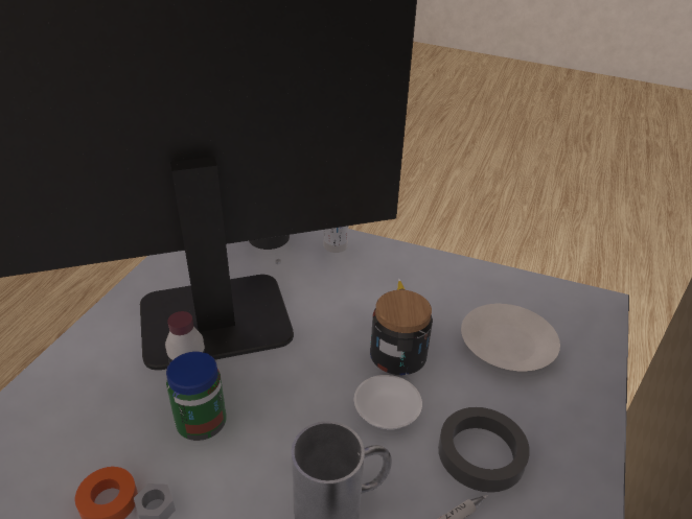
### What's nearer the camera in this picture, the nut near column 150, row 496 or the jar near column 400, row 332?
A. the nut
B. the jar
A

### Which object has the greater depth, the mug near column 331, row 459 or point column 26, row 359?
A. point column 26, row 359
B. the mug near column 331, row 459
A

### Which of point column 86, row 320 or point column 211, row 423 is the shorter distance from the camera?
A. point column 211, row 423
B. point column 86, row 320
A

### How much farther from the viewer is point column 351, row 392 than point column 456, row 518?
A. 494 mm
B. 154 mm
C. 276 mm
D. 86 mm
B

### What is the direct line distance between the nut near column 150, row 496 and the mug near column 331, row 459?
A. 23 mm
B. 48 mm
C. 211 mm
D. 100 mm
C

### Which would the camera see as farther away: point column 557, row 270 or point column 532, row 208?
A. point column 557, row 270
B. point column 532, row 208
B

